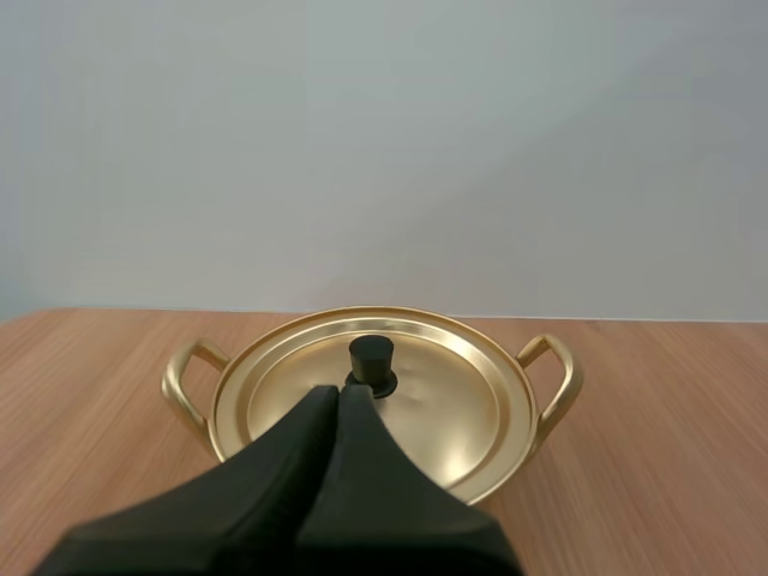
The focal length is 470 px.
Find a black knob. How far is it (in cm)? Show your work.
Location: (372, 351)
Edge pixels: (352, 366), (390, 366)
Size in pixels = 390 - 352 = 38 px
Physical size ≈ 1.9 cm
Distance = focal length * physical size / size in pixels = 470 * 1.9 / 38 = 23.5 cm
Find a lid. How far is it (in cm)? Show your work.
Location: (454, 396)
Edge pixels: (227, 368), (534, 422)
Size in pixels = sqrt((534 - 227)^2 + (422 - 368)^2) = 312 px
Physical size ≈ 16.7 cm
Distance = focal length * physical size / size in pixels = 470 * 16.7 / 312 = 25.2 cm
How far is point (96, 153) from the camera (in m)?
0.374
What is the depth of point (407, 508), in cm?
6.2
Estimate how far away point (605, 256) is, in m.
0.421
